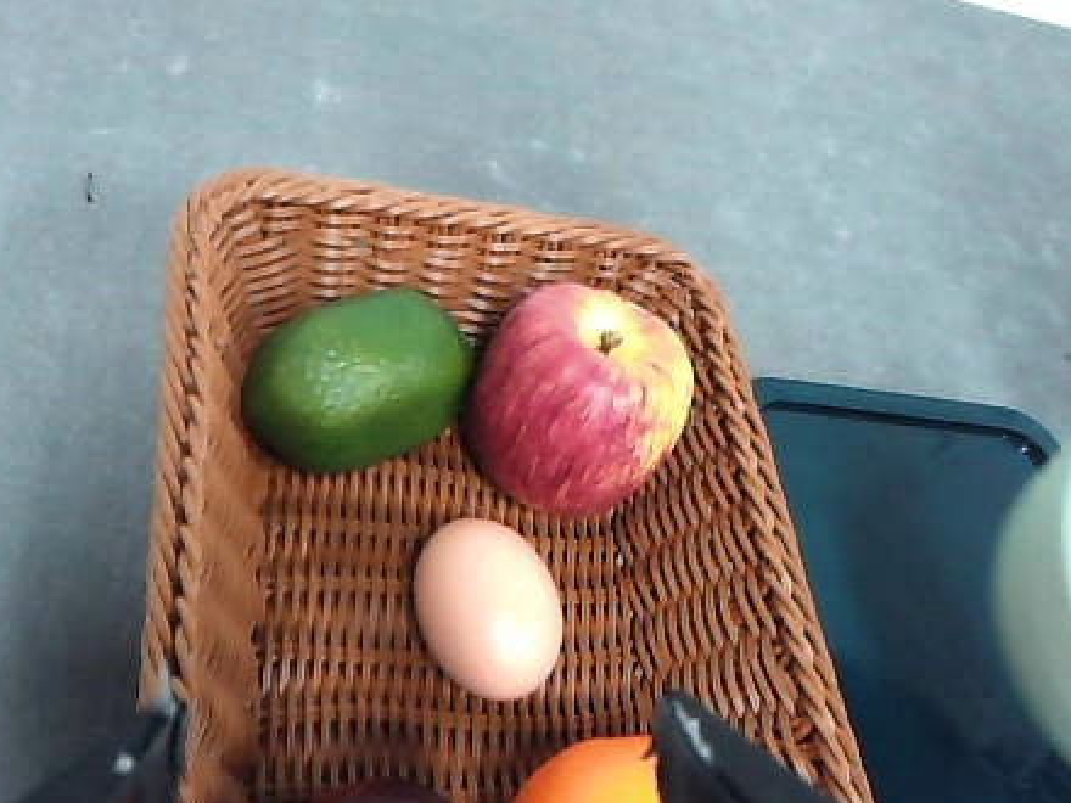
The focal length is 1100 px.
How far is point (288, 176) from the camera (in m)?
0.376
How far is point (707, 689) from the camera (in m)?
0.349
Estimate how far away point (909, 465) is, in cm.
47.2
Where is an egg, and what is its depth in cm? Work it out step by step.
Location: (488, 604)
Edges: (488, 521), (488, 697)
Size in pixels = 697 - 521 = 176 px
Actual size ≈ 5.4 cm
Distance = focal length × actual size / size in pixels = 1100 × 5.4 / 176 = 33.8 cm
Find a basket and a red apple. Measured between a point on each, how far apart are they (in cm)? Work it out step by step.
Basket: at (283, 633), depth ≈ 34.2 cm
Red apple: at (580, 402), depth ≈ 34.1 cm
Difference in the image plane ≈ 11.6 cm
Depth difference = 34.2 - 34.1 = 0.1 cm
Total distance = √(difference in the image plane² + depth difference²) = √(11.6² + 0.1²) = 11.6 cm
